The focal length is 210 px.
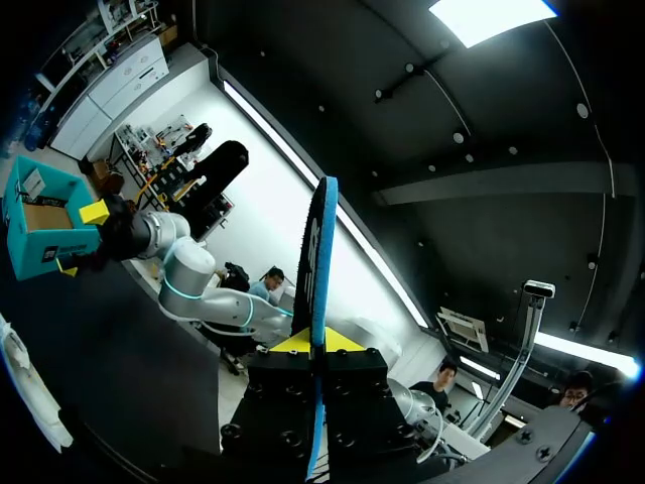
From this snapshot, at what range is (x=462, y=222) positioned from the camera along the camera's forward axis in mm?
2451

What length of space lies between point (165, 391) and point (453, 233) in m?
3.43

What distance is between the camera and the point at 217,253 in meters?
2.85

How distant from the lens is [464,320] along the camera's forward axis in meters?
2.63

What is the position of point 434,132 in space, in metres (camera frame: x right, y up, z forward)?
(1.242, 1.248, 1.832)

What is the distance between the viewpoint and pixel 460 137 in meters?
1.56

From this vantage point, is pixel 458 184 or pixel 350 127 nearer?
pixel 458 184

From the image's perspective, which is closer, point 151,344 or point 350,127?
point 151,344

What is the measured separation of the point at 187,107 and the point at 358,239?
375.3 cm

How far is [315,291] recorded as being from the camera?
98 millimetres

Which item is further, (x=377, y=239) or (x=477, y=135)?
(x=377, y=239)

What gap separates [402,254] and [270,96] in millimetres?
3480

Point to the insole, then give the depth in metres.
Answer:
(319, 271), 0.097 metres

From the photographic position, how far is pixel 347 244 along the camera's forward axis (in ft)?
12.03

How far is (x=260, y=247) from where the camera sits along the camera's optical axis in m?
3.10

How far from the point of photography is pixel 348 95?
2339mm

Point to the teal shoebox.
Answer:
(41, 227)

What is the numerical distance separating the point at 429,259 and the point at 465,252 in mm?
973

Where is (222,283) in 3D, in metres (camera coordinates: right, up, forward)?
(-1.368, -0.508, 2.710)
